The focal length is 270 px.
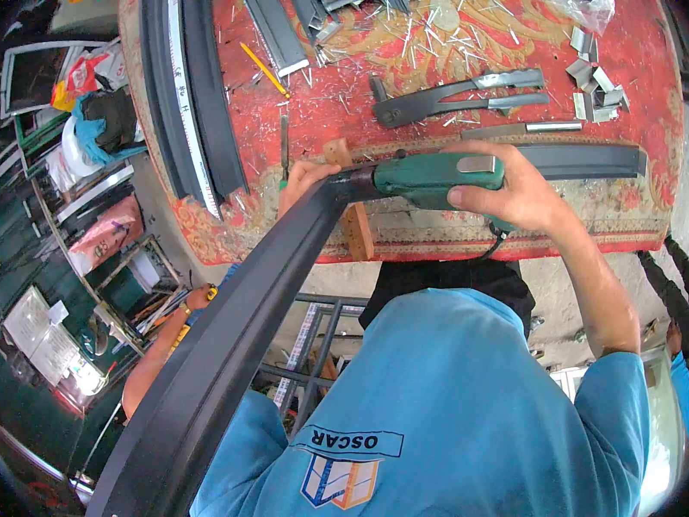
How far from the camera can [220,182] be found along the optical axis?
1.467 feet

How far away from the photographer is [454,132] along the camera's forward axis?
32.6cm

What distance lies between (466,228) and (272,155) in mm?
359

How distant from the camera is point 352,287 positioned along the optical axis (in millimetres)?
1642

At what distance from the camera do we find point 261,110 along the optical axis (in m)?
0.39

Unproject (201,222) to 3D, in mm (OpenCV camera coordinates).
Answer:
(-362, -87, 595)

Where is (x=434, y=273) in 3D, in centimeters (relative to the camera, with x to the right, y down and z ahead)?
(21.2, 3.7, 59.7)

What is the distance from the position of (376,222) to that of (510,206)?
27.4 cm

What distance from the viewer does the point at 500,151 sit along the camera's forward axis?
210 millimetres

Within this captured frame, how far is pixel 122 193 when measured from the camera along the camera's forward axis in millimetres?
1652

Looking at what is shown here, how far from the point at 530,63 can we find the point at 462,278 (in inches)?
18.06

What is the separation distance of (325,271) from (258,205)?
1.13m

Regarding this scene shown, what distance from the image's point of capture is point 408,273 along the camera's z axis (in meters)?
0.63

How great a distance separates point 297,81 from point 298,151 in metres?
0.12

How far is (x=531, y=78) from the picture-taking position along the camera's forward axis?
0.22m

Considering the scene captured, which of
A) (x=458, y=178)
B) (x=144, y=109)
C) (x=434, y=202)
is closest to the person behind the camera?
(x=458, y=178)

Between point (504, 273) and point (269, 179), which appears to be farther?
point (504, 273)

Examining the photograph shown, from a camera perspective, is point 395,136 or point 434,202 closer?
point 434,202

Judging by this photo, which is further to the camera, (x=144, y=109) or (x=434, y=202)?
(x=144, y=109)

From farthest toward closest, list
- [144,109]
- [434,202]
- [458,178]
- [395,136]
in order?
[144,109] > [395,136] > [434,202] > [458,178]

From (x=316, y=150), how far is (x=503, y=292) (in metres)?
0.47

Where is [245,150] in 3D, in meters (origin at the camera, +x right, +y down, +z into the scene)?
(-0.188, -0.201, 0.443)

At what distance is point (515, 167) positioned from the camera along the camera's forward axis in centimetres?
19.9
